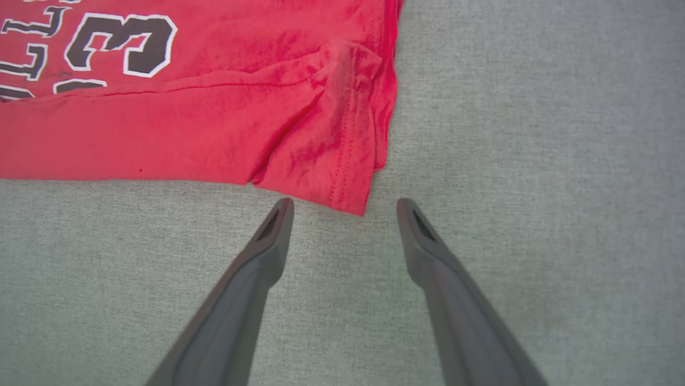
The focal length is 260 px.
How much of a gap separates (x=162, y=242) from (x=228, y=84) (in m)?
0.100

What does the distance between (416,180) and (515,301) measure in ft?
0.277

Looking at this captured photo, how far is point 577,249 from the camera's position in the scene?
0.137 meters

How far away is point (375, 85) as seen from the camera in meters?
0.142

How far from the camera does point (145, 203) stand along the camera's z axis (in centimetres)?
15.5

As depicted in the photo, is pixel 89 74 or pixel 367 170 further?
pixel 89 74

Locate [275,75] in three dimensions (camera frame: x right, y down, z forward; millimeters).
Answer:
(-36, -62, 142)

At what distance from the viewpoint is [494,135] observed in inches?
5.65

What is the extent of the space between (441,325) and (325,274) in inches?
3.35

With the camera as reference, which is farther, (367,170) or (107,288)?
(107,288)

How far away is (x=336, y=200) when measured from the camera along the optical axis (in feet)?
0.428

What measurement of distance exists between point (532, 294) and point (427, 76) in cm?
13.3

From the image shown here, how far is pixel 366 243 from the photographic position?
0.144m

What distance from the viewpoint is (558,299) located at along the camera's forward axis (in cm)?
13.7

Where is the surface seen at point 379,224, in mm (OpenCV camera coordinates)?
(21, 19, 144)

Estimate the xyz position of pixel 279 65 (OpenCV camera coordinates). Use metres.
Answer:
(-0.034, -0.068, 0.144)

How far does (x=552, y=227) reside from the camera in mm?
138

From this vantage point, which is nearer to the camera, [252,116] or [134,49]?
[252,116]

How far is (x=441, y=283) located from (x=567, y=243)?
0.115 metres

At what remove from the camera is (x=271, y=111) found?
0.448ft

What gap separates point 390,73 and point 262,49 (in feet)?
0.240
